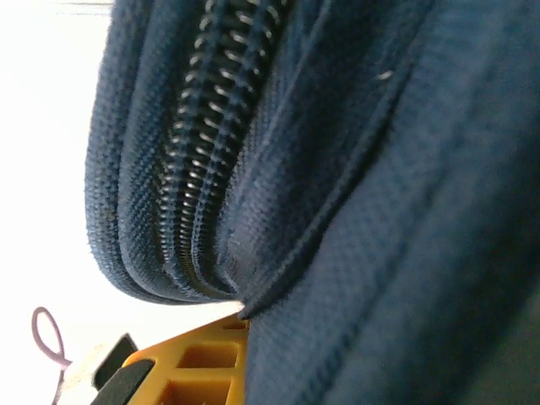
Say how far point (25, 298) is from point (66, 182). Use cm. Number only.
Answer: 22.8
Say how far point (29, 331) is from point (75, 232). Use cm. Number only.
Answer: 19.8
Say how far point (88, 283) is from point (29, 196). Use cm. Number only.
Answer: 20.0
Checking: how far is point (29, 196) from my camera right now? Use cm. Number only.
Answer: 61.6
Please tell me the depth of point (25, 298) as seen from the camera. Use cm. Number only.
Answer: 61.3
